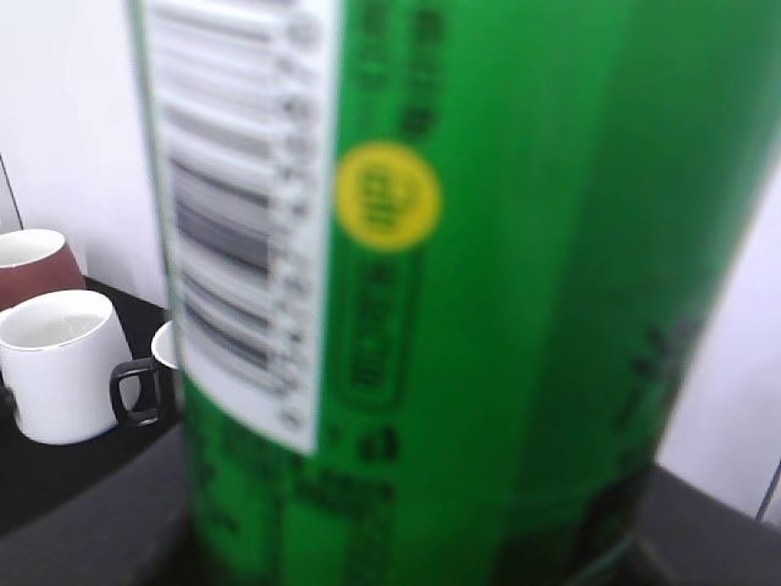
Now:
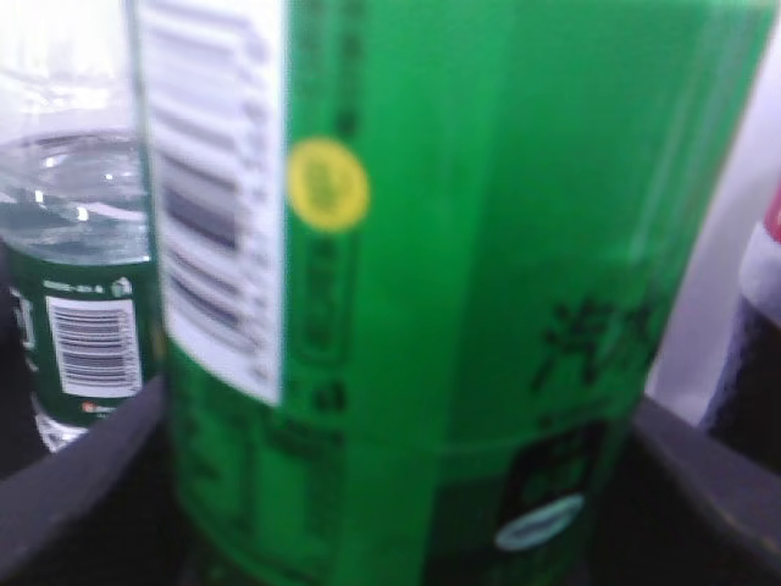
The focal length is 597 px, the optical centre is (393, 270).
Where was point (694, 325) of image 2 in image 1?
out of view
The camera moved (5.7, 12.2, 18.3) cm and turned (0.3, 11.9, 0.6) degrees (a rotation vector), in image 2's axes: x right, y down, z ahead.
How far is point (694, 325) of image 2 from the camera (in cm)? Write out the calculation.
Match in image 1: out of view, so can't triangulate
Estimated depth ≈ 21.1 cm
